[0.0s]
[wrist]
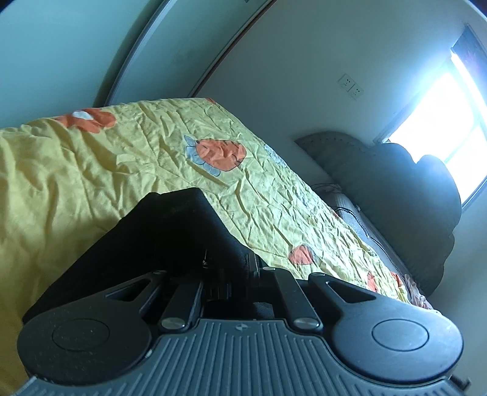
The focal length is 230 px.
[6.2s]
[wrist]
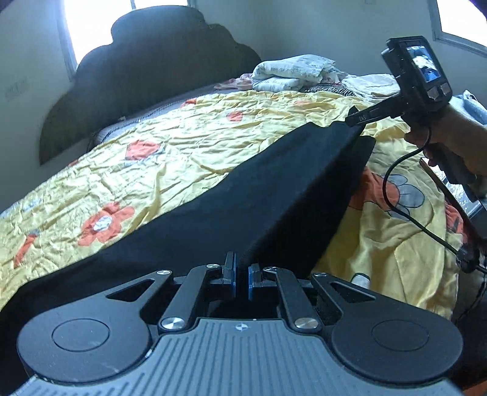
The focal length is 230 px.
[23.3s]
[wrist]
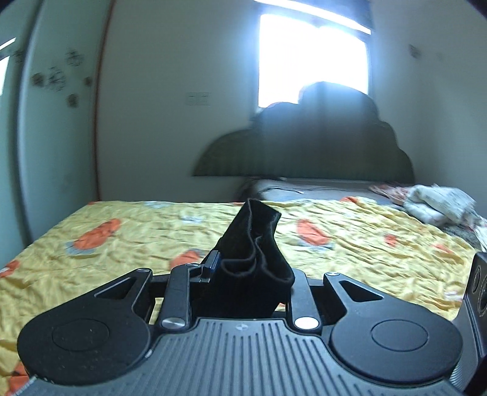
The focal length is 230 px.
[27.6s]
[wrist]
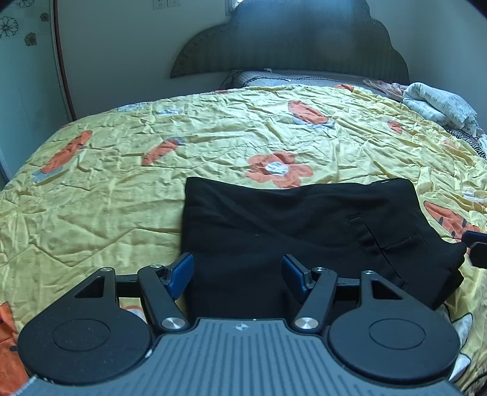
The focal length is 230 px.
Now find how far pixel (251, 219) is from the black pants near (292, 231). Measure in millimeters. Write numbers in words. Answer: Forty millimetres
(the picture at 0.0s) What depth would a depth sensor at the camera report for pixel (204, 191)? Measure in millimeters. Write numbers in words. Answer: Three hundred forty-two millimetres
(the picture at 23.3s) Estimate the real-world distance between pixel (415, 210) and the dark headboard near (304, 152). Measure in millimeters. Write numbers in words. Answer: Nine hundred ten millimetres
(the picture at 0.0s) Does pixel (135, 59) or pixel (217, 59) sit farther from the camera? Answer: Pixel (217, 59)
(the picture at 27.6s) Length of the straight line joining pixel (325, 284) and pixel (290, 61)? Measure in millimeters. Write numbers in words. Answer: One thousand five hundred ninety millimetres
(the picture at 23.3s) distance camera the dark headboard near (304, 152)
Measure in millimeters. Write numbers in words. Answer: One thousand five hundred eighty millimetres
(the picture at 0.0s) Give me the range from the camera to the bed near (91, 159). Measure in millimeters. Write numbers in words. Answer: Two hundred twenty-one millimetres
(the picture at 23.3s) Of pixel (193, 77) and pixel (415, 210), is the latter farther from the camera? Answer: No
